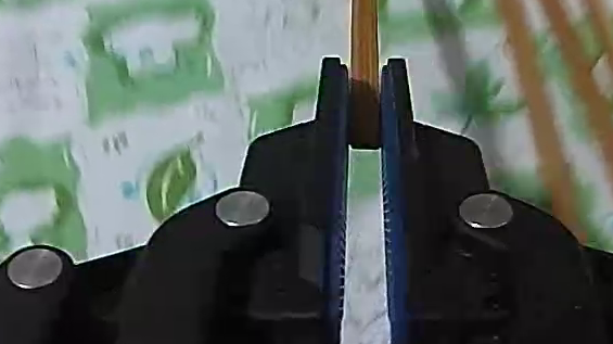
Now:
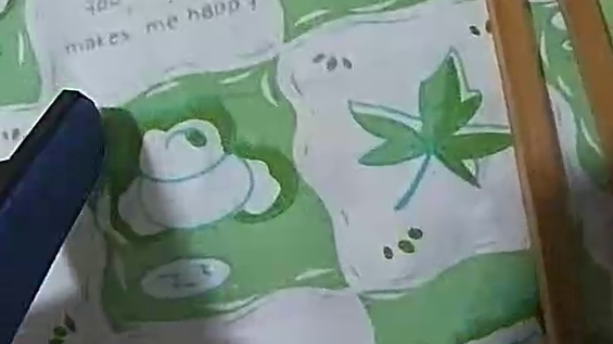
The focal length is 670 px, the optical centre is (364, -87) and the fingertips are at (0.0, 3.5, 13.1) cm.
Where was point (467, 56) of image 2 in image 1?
[494, 61]
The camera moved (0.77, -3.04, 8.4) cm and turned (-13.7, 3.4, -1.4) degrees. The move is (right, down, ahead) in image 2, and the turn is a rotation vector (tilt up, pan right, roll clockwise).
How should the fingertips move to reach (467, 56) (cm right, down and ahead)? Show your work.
In image 1: (494, 61)
Lens distortion: small
Corrected for the turn = (494, 61) rotated by (13.7, -3.4, 1.4) degrees = (449, -100)
Shift in y = -100 − 56 = -156 px
Pixels from centre = -100 − (-87) = -13 px
Depth = (focal length × move down − pixels from centre × move ahead) / shift = (670 × (-3.04) − (-13) × 8.4) / (-156) = (-2036.8 − (-109.2)) / (-156) = -1927.6 / (-156) = 12.4 cm
Right of the camera = (x − centre x) × depth / focal length = (467 − 364) × 12.4 / 670 = 1.9 cm
Down from the camera = (y − centre y) × depth / focal length = (56 − (-87)) × 12.4 / 670 = 2.6 cm
From the fingertips = (right, down, depth) − fingertips = (1.9, 2.6, 12.4) − (0.0, 3.5, 13.1) = (1.9, -0.9, -0.7) cm
Between the fingers? yes
